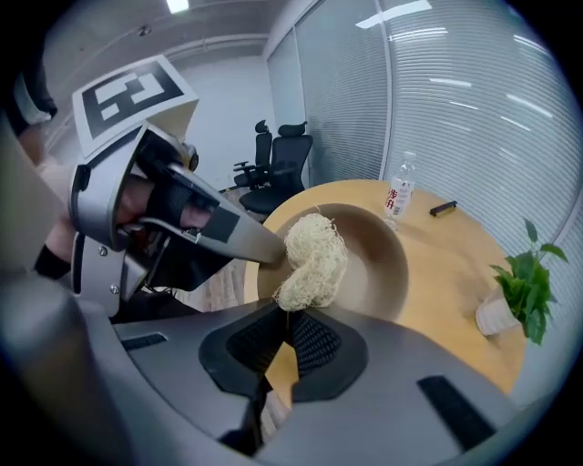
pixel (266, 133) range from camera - 1.86m
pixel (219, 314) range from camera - 0.07m
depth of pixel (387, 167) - 0.81m
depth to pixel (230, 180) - 2.91m
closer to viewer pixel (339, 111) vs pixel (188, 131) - pixel (339, 111)
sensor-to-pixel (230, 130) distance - 2.31m
